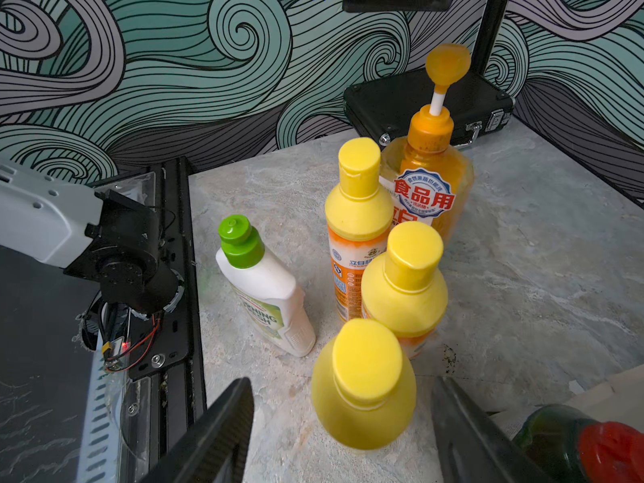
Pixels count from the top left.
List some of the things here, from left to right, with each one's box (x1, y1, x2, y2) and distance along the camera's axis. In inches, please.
1. green bottle red cap: [218, 215, 265, 268], 8.1 in
2. yellow bottle: [312, 319, 416, 450], 3.9 in
3. yellow bottle: [325, 138, 393, 321], 7.5 in
4. black case: [344, 68, 514, 148], 21.1 in
5. yellow bottle: [362, 221, 448, 359], 5.7 in
6. yellow bottle: [381, 44, 474, 243], 8.8 in

